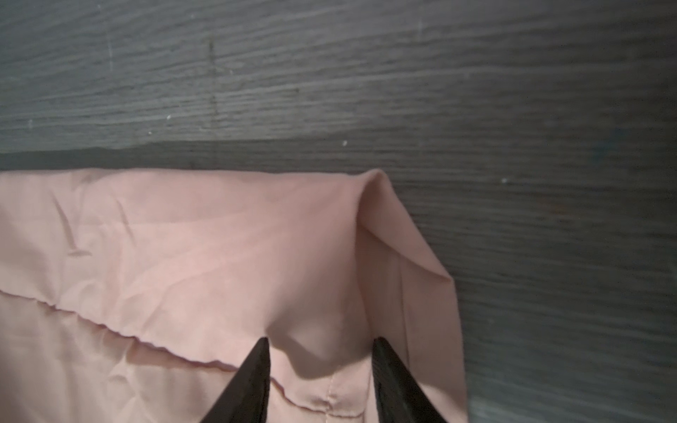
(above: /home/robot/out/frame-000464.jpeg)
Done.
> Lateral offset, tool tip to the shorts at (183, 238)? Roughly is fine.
6 cm left
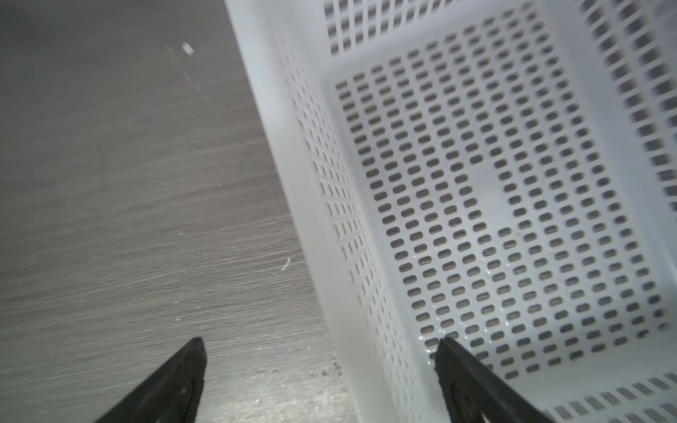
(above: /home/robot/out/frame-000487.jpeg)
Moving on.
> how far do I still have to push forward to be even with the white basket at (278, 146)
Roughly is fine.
Roughly 4 cm
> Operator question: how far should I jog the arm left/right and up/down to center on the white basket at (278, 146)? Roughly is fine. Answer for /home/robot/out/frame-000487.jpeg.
2 cm left, 7 cm up
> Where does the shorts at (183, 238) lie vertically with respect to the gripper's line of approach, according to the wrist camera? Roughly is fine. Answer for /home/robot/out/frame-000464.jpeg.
3 cm up
